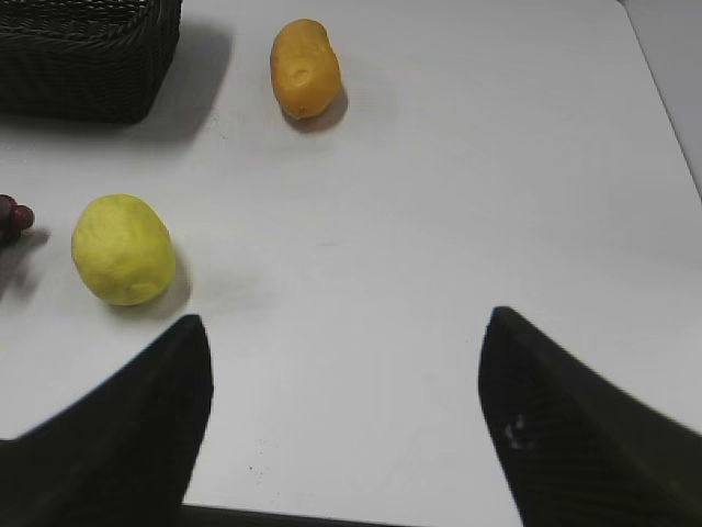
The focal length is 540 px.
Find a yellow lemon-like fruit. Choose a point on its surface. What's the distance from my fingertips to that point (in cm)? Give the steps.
Where the fingertips would meet: at (348, 356), depth ≈ 12.1 cm
Yellow lemon-like fruit: at (124, 248), depth ≈ 33.3 cm
Ahead = object depth - fingertip depth = 33.3 - 12.1 = 21.2 cm
Right of the fingertips ≈ -14.0 cm
Down from the fingertips ≈ -2.2 cm
Straight-line distance = sqrt(ahead^2 + right^2 + down^2) = sqrt(21.2^2 + (-14.0)^2 + (-2.2)^2) = 25.5 cm
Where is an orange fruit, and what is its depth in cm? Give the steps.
Position in the image: (305, 68)
Opposite edges: (271, 80), (337, 58)
Apparent size = sqrt((337 - 271)^2 + (80 - 58)^2) = 70 px
Actual size ≈ 6.0 cm
Depth = focal length * actual size / apparent size = 540 * 6.0 / 70 = 46.3 cm
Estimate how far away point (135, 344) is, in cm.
35.8
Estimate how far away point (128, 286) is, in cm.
33.8
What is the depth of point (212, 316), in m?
0.371
